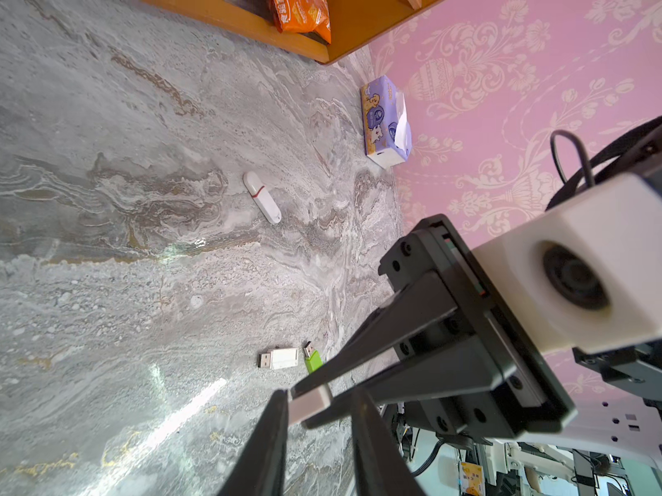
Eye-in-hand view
[request] If the gripper needs to reach the white usb drive near (279, 358), does it go left or right from the camera's viewpoint?
[reply] left
[request] If I crop the image to keep only what lies right of the gripper, will the capped white drive near (262, 197) still be in the crop?
[reply] no
[request] Picture a shutter sliding up over the image from the bottom. Which gets covered first: the white usb drive near (279, 358) or the capped white drive near (262, 197)?
[reply] the white usb drive
